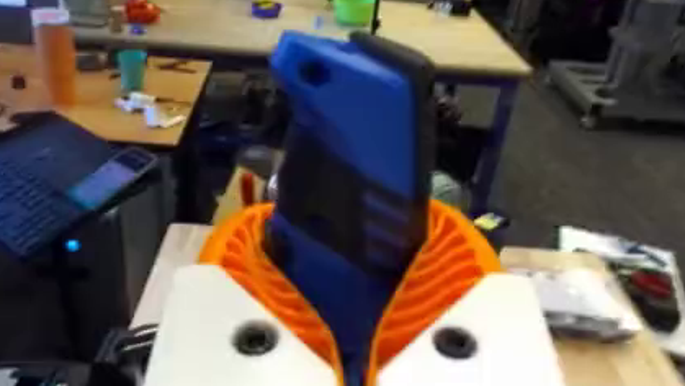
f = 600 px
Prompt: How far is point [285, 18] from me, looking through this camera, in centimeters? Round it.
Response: 265 cm or so.

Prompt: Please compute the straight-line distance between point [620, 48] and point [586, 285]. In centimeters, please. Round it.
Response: Around 345 cm.

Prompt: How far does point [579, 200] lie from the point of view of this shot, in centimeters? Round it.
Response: Somewhere near 300 cm.

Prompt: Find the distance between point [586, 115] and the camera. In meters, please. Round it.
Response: Somewhere near 3.82 m.

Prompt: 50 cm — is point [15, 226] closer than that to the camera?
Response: No

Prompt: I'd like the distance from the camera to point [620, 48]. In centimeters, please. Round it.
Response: Looks like 391 cm.

